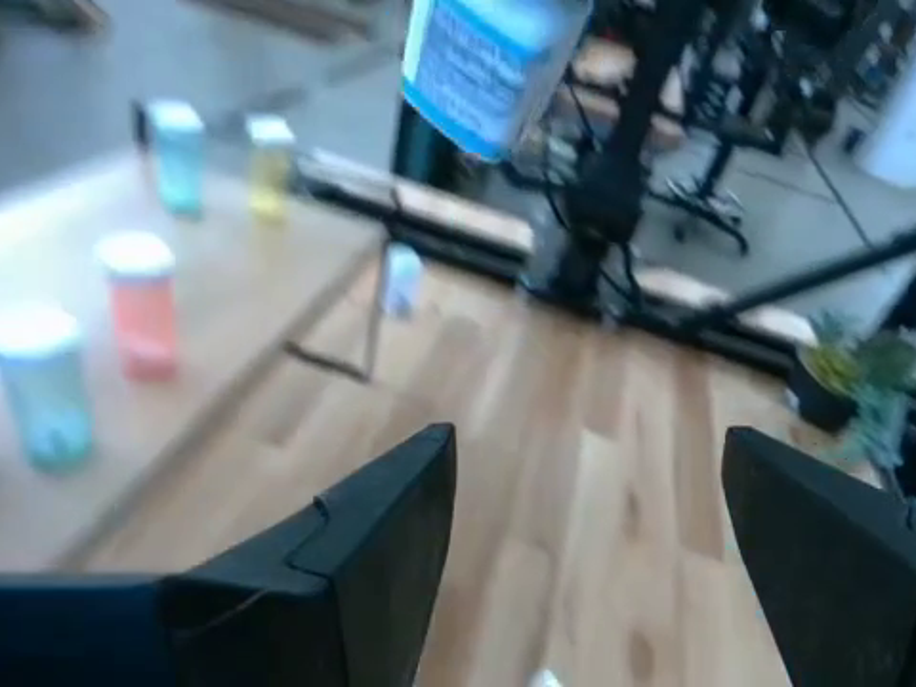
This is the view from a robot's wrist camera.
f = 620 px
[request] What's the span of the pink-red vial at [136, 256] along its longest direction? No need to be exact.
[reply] I'd guess 3 inches.
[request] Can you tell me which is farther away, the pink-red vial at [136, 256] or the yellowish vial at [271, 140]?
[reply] The yellowish vial is the more distant one.
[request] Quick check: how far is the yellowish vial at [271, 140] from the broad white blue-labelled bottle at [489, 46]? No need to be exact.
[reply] Just about 10 inches.
